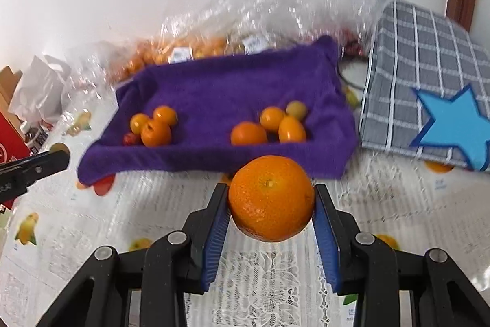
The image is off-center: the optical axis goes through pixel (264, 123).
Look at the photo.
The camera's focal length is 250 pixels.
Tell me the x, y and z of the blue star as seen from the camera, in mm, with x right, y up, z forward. 242, 3, 260
